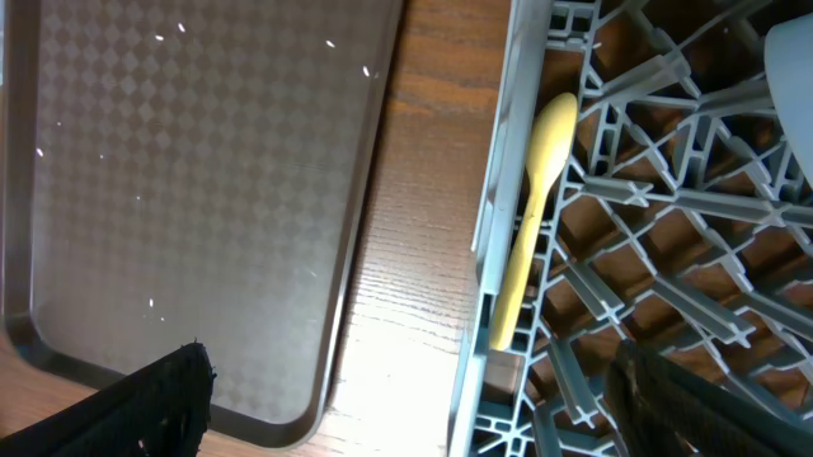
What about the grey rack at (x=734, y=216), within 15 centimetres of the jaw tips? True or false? false
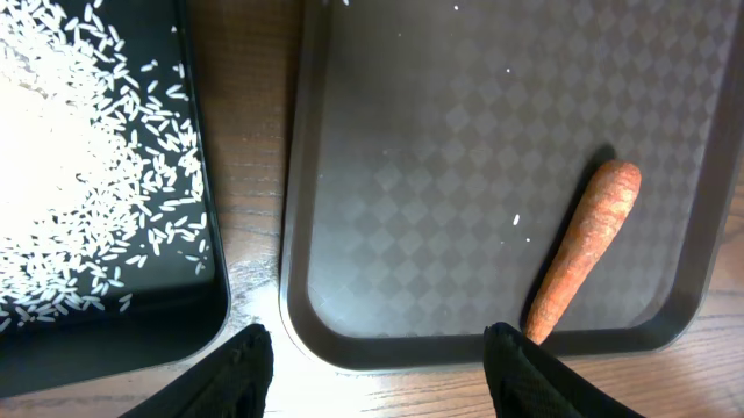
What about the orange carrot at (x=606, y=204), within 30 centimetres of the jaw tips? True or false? true
